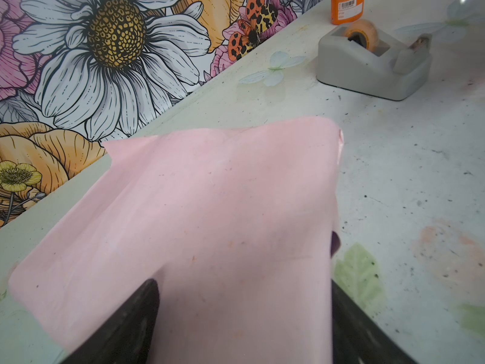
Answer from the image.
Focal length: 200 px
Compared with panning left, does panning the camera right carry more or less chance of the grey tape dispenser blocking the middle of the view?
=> more
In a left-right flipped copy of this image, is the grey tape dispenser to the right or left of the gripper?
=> left
